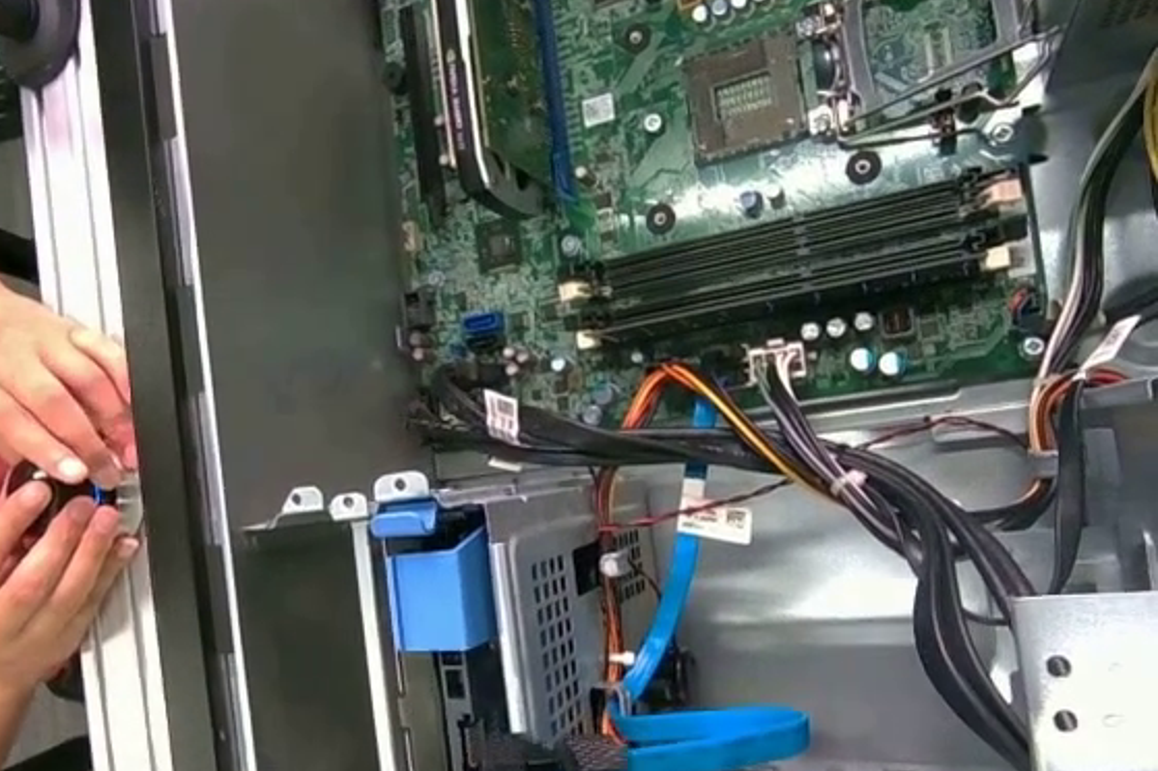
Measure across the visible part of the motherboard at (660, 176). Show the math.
Actual size ≈ 24.9 cm
Opposite edges: (403, 191), (1031, 155)
Size in pixels = √((1031 - 403)² + (191 - 155)²) = 629 px
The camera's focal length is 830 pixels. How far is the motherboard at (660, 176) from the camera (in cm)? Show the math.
Depth = focal length · actual size / size in pixels = 830 · 24.9 / 629 = 32.9 cm
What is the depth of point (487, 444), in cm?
30.0
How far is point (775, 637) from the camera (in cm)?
33.0
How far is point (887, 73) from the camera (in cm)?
28.8
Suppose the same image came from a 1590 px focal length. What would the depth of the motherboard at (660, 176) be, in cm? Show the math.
Depth = focal length · actual size / size in pixels = 1590 · 24.9 / 629 = 62.9 cm
